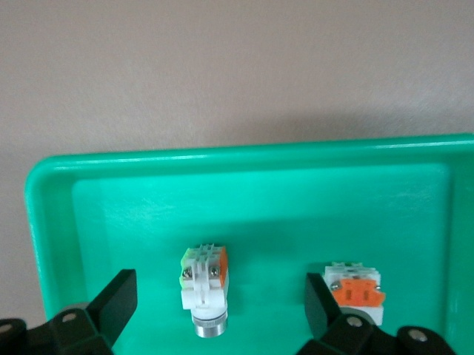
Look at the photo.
[request] Are my finger tips less than 0.3 meters off from the green tray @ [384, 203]?
[1] Yes [2] No
[reply] [1] Yes
